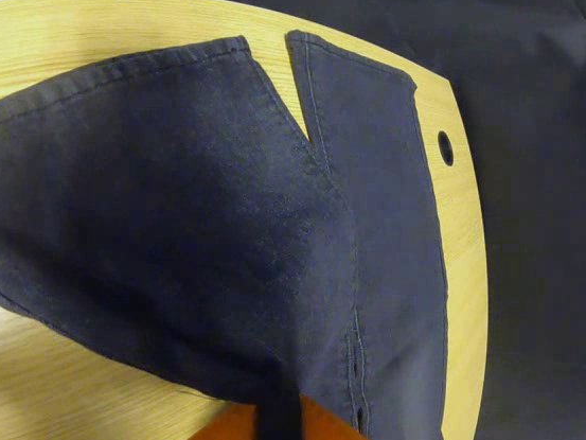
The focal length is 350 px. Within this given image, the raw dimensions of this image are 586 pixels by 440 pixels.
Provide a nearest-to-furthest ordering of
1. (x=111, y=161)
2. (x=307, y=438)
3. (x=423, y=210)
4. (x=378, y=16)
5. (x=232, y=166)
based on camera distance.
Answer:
(x=307, y=438)
(x=111, y=161)
(x=232, y=166)
(x=423, y=210)
(x=378, y=16)

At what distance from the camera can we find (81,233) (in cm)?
13.4

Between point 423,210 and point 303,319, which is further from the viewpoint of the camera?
point 423,210

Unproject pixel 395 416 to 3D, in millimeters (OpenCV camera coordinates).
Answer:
(120, 245, 309)

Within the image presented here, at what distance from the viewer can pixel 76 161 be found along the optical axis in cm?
13.6

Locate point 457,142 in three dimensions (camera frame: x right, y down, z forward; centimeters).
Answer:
(30.3, -17.0, 56.5)

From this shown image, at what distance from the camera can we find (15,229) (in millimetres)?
113

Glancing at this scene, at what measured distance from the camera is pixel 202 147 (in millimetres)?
185

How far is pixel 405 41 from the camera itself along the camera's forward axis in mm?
632

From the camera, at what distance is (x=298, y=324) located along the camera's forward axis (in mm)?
212

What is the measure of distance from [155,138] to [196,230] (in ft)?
0.200

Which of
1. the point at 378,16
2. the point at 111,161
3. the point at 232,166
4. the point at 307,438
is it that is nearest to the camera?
the point at 307,438

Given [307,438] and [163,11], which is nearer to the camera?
[307,438]

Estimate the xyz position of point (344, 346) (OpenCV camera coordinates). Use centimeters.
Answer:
(4.4, 11.7, 25.8)

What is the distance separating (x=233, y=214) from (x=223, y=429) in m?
0.130

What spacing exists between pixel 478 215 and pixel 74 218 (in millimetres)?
665

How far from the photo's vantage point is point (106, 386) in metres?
0.135

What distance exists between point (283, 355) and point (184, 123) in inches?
6.65

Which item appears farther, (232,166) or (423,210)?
(423,210)

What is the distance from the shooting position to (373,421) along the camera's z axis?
0.901ft

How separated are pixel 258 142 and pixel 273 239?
0.072m

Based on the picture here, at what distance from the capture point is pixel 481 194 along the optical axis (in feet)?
2.034

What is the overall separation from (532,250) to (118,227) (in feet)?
2.260
